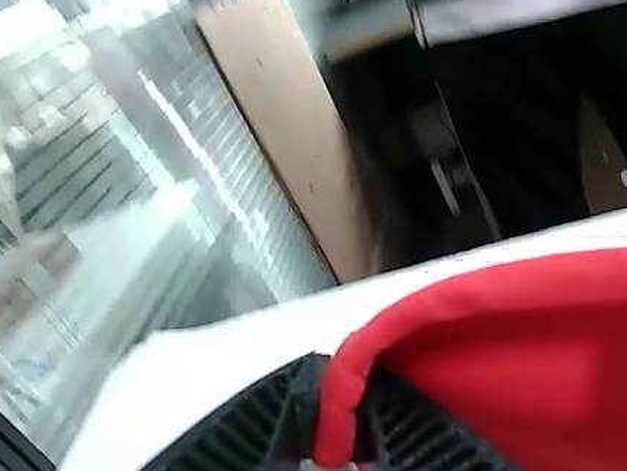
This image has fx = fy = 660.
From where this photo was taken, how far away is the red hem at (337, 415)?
approx. 11.8 cm
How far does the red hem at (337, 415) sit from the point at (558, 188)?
approx. 111.2 cm
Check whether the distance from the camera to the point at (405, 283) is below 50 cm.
no
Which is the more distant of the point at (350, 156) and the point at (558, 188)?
the point at (350, 156)
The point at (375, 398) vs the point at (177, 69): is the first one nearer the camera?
yes
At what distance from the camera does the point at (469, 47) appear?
approx. 104.0 cm
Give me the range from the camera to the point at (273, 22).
approx. 165.3 cm
